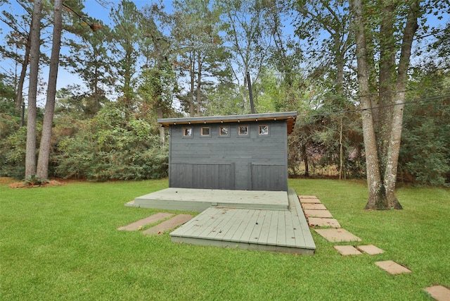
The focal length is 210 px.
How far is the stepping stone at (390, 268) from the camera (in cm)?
231.6
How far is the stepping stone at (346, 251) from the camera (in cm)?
274.2
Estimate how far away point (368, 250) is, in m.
2.771
